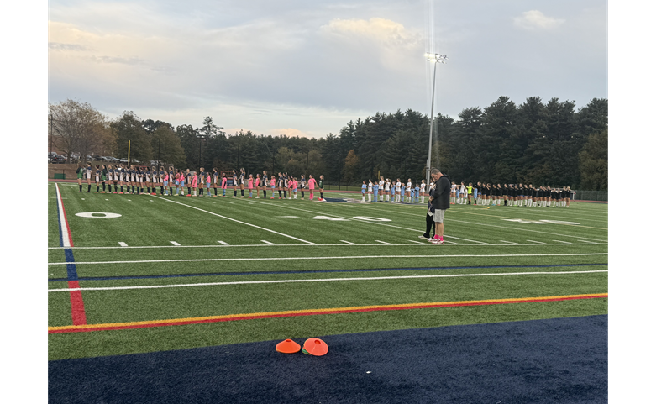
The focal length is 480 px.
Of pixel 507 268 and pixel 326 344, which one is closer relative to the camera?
pixel 326 344

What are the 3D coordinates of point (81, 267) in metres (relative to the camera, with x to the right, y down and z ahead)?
(-3.84, 1.03, 7.66)

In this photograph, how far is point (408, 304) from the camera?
5916mm

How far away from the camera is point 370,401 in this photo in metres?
3.22

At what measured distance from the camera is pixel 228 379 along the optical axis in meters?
3.49

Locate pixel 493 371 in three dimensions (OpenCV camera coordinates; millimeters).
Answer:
(1324, 1338, 3813)

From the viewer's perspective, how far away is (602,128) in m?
70.7

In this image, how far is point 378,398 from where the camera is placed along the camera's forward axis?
3257 mm

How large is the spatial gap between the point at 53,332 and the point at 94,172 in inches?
2254

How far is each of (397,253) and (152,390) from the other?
7.76m

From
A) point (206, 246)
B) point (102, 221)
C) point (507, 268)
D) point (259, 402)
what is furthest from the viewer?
point (102, 221)

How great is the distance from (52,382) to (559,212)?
3146 cm

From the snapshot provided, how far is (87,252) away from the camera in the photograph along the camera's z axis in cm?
913

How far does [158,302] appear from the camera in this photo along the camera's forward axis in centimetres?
568

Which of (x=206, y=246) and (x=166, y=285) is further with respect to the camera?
(x=206, y=246)

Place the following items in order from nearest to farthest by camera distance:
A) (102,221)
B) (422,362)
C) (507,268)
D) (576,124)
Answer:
(422,362) < (507,268) < (102,221) < (576,124)

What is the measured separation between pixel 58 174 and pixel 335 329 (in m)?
67.1

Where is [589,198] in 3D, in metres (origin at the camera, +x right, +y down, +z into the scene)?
(35.17, -0.44, 64.38)

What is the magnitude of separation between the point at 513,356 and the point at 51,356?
381cm

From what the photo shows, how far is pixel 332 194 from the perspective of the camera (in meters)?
52.3

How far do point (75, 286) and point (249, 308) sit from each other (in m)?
2.54

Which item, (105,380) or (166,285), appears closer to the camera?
(105,380)

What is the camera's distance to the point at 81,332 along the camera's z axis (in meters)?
4.47
